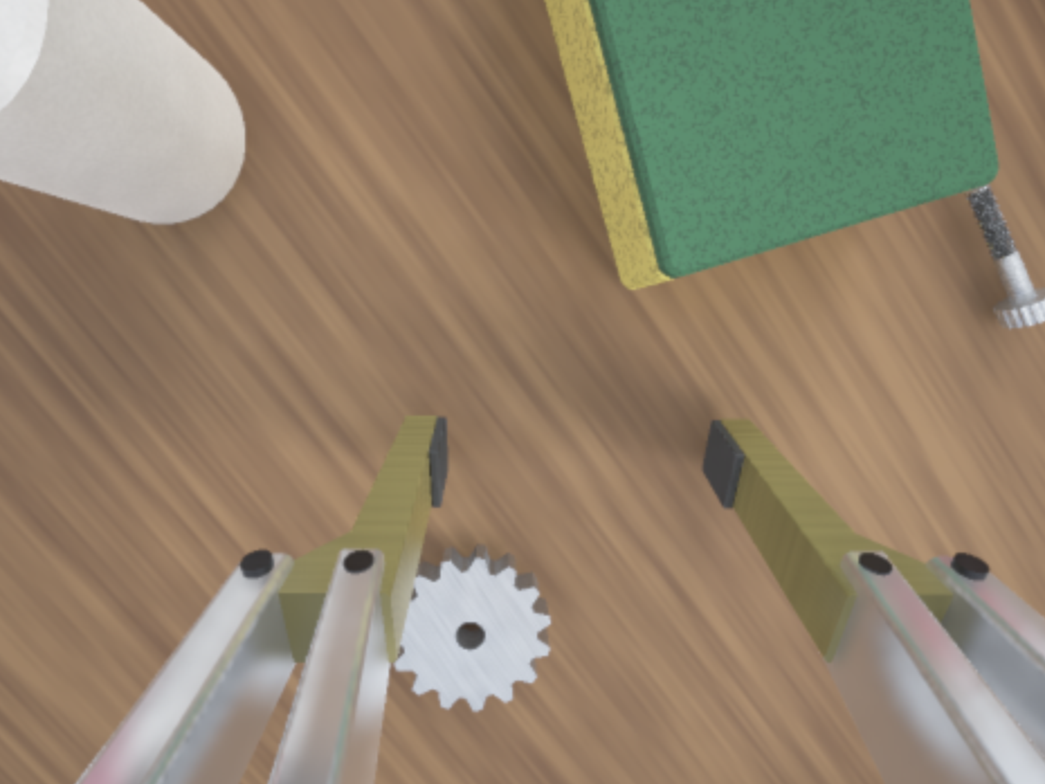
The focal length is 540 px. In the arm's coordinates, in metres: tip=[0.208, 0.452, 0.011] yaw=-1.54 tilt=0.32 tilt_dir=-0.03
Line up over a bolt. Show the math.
Bolt: pixel (1010, 268)
Going straight down, the gripper lands at: (575, 439)
Offset right in the image ≈ 0.103 m
Offset up in the image ≈ 0.045 m
Image right, in the arm's axes = (cos(yaw), sin(yaw)) = (cos(-1.54), sin(-1.54)) = (0.031, -1.000)
Image up, in the arm's axes = (-sin(yaw), cos(yaw)) = (1.000, 0.031)
Move = offset right × image right + offset up × image up = 0.103 × (0.031, -1.000) + 0.045 × (1.000, 0.031) = (0.048, -0.102) m
Target = tip + move = (0.208, 0.452) + (0.048, -0.102) = (0.256, 0.350) m
Distance to move = √(0.048² + (-0.102)²) = 0.113 m
Lined up already (within 0.02 m)? 0.113 ≥ 0.02, so no
